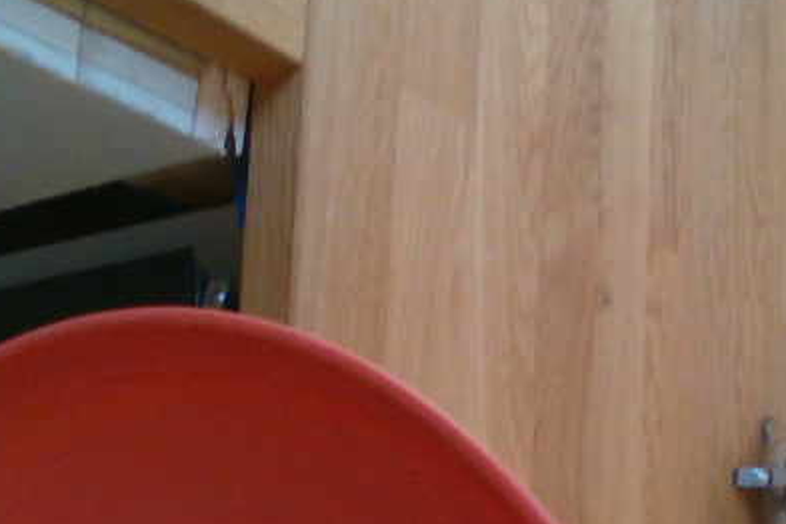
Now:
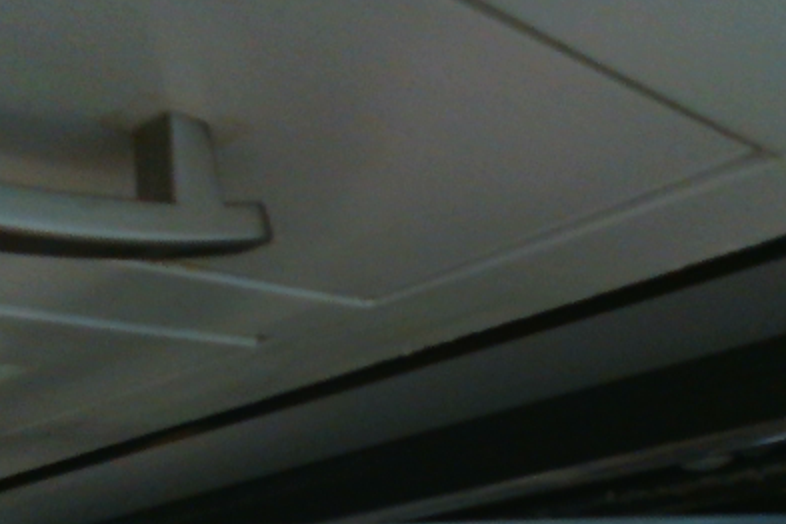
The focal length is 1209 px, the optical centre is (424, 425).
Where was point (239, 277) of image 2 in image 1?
out of view
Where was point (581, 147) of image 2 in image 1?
out of view
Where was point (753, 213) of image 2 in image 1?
[11, 154]
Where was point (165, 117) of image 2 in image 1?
out of view
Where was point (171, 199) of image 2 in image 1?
out of view
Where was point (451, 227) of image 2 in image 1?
out of view
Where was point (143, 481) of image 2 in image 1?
out of view
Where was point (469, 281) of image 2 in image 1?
out of view
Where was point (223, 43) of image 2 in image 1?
out of view
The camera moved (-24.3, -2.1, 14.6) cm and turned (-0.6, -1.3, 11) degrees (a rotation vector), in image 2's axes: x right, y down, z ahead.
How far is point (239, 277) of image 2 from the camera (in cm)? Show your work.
Same point in image 1: out of view, so can't triangulate
Depth: about 30.4 cm
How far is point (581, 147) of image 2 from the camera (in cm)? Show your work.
Same point in image 1: out of view, so can't triangulate
Depth: about 25.2 cm
